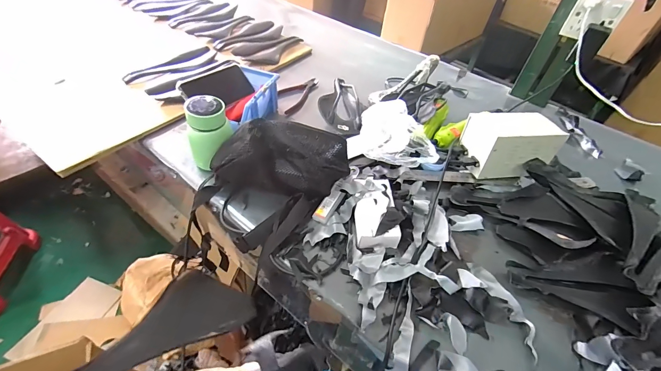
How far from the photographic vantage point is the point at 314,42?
102.0 cm

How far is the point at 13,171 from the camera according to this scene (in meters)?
1.639

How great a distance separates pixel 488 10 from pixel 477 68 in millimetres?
436

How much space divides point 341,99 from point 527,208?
0.472 m

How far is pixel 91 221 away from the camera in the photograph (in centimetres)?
154.7

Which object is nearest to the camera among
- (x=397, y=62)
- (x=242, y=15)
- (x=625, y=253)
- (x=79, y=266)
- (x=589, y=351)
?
(x=589, y=351)

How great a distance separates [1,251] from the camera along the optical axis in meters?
1.223

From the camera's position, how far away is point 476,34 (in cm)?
230.9

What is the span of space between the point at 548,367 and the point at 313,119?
0.605m

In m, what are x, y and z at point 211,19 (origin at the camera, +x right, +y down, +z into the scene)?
(-0.399, -0.556, 1.049)

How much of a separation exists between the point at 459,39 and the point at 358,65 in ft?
5.678

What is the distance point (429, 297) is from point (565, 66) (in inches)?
27.43

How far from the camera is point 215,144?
56.6cm

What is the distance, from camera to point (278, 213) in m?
0.487

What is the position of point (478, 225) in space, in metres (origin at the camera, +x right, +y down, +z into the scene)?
(0.249, 0.067, 0.527)

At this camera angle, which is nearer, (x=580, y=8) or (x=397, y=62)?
(x=580, y=8)

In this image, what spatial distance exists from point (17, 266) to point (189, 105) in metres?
1.504

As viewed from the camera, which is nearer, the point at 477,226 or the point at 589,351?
the point at 589,351

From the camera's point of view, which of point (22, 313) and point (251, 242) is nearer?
point (251, 242)

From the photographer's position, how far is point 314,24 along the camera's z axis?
1.128 m

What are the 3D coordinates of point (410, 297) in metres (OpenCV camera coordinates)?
(0.112, 0.157, 0.438)

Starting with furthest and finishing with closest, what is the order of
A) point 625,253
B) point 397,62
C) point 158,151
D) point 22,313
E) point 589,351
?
point 22,313 → point 397,62 → point 158,151 → point 625,253 → point 589,351

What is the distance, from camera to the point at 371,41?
1.076m
